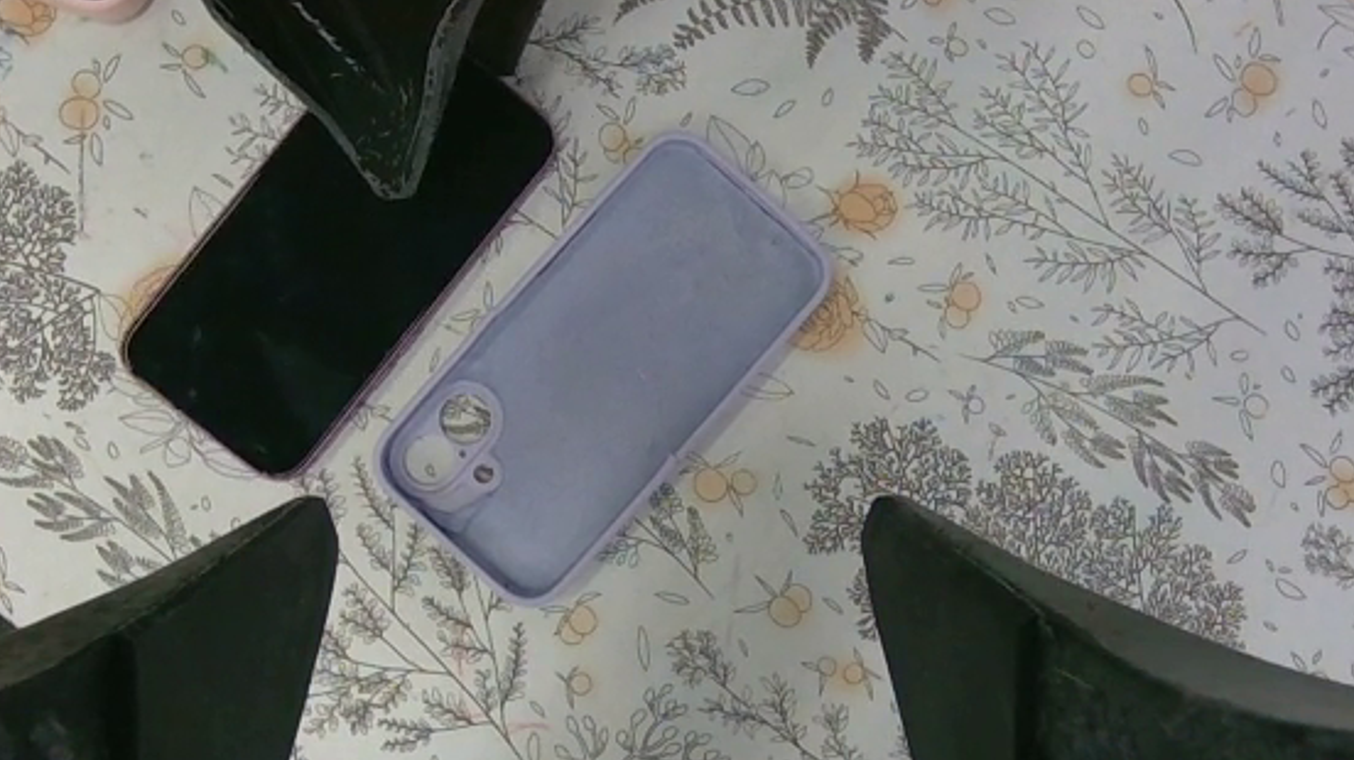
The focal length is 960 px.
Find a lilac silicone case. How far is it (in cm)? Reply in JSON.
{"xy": [634, 334], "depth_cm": 31.3}
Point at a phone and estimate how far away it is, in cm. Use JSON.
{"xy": [307, 285], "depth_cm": 30.4}
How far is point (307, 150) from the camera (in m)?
0.307
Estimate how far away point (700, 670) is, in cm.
31.1
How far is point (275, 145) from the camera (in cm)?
30.7
